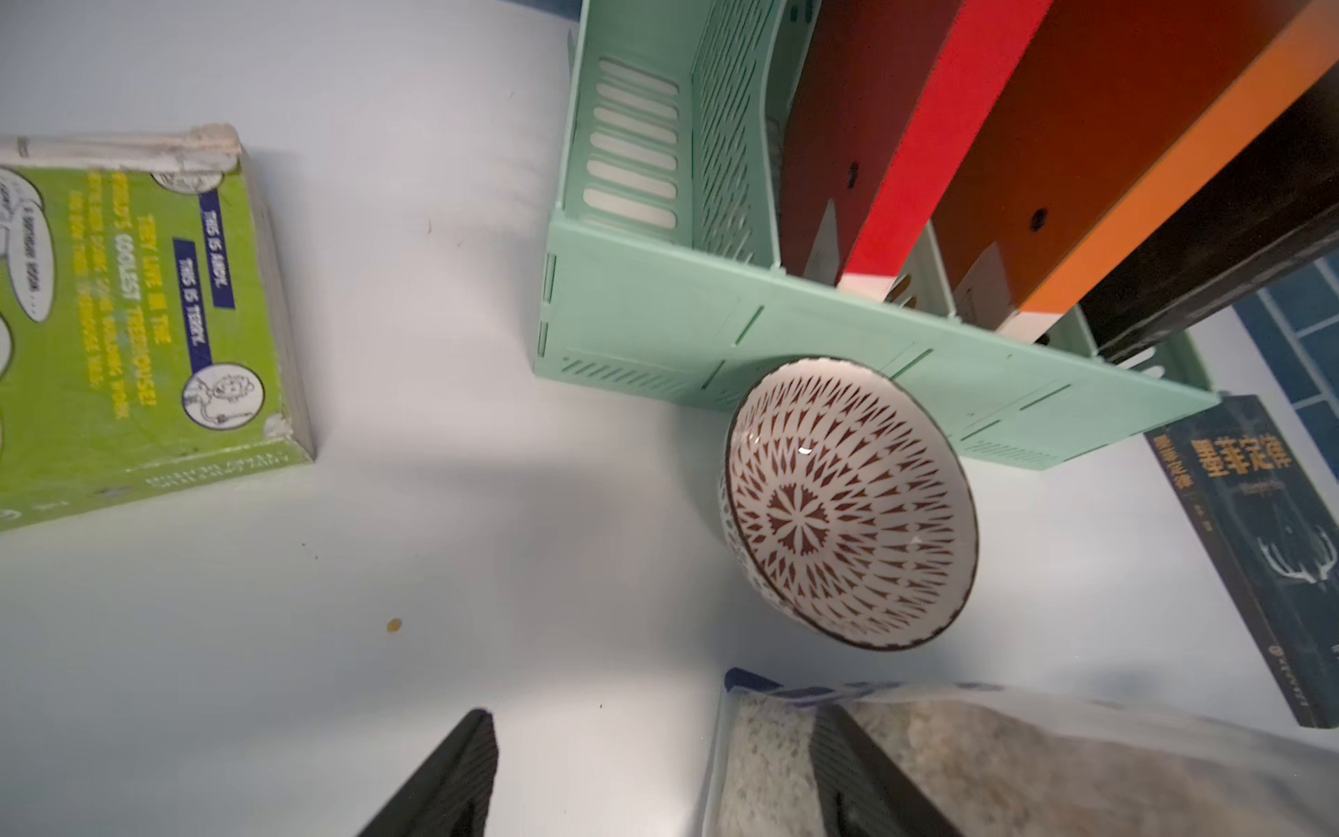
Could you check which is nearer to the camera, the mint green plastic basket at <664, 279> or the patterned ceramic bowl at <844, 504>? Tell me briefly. The mint green plastic basket, I think.
